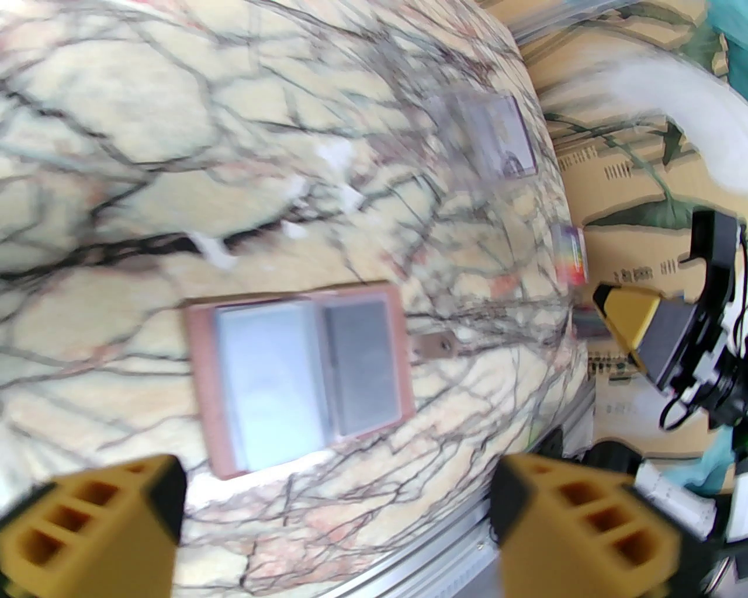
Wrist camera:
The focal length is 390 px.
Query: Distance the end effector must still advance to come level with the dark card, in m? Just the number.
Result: 0.142
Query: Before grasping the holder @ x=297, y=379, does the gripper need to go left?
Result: Yes
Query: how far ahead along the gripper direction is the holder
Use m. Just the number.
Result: 0.118
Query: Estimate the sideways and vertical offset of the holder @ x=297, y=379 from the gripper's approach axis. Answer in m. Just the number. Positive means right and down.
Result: (-0.014, 0.071)
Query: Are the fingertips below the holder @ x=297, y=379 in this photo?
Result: Yes
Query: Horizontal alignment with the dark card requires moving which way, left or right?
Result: right
